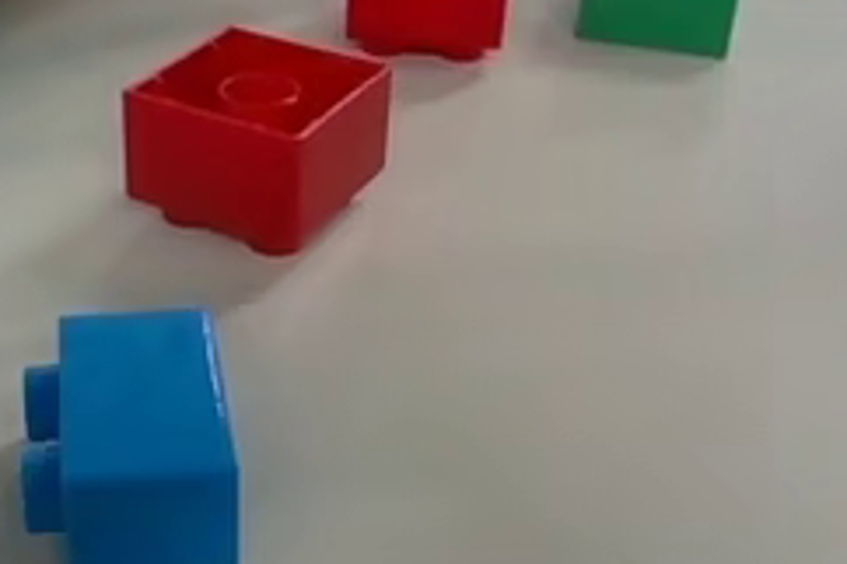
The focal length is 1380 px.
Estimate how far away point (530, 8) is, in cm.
31.2
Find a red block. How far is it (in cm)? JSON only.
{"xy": [260, 134], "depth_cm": 20.8}
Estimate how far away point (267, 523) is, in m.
0.17
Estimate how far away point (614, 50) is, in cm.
29.5
